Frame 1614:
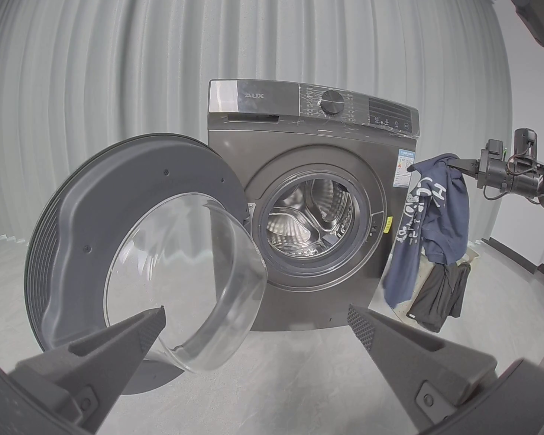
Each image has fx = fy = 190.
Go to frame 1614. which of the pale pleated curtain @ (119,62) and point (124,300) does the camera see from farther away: The pale pleated curtain @ (119,62).
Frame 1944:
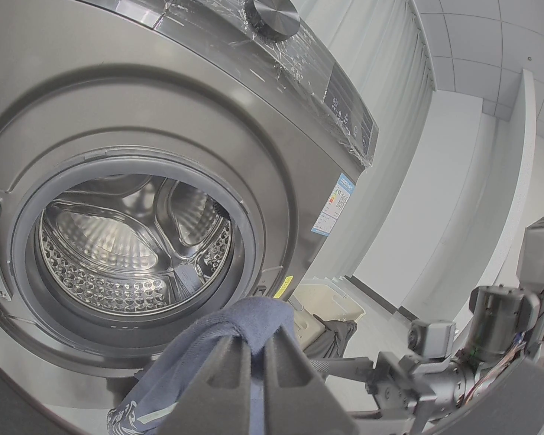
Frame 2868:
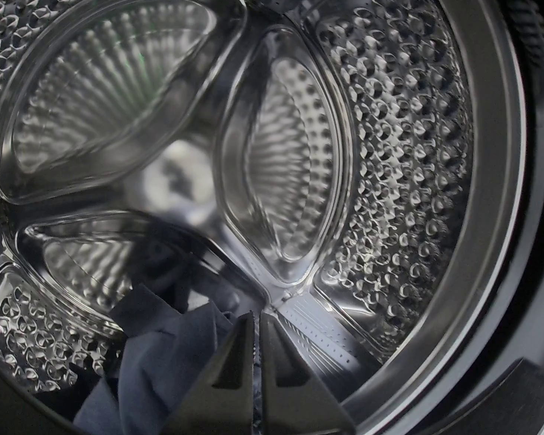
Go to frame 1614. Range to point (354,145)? About 458 mm.
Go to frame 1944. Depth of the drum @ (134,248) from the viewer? About 432 mm.
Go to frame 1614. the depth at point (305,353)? About 618 mm.
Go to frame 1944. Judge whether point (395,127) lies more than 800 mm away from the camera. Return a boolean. True
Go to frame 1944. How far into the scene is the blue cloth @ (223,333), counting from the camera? About 67 mm.
